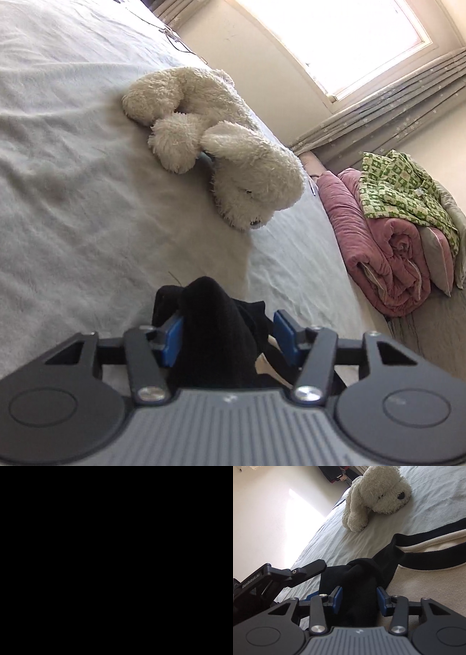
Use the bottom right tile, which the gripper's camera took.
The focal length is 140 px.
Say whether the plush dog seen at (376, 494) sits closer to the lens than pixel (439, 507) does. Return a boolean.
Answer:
False
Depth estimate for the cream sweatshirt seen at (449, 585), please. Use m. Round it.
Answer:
0.10
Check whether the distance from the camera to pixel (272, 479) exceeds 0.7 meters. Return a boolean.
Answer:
True
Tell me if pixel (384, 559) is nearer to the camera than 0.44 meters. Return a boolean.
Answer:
True
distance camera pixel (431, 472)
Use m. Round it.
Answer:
0.25
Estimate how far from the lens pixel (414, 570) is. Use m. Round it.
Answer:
0.14
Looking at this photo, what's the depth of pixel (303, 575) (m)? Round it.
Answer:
0.16
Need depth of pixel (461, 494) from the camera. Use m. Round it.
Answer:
0.14
